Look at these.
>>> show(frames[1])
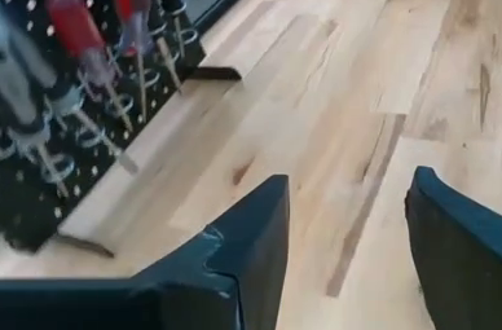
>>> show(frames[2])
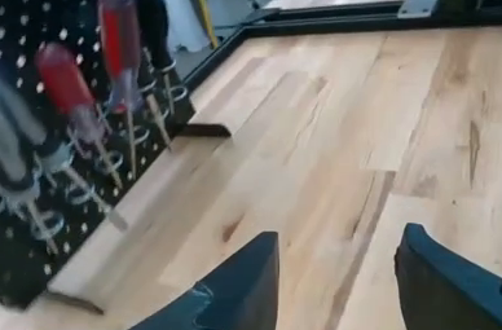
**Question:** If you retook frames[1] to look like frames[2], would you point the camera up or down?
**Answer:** up

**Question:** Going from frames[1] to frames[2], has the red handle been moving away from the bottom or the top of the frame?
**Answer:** the top

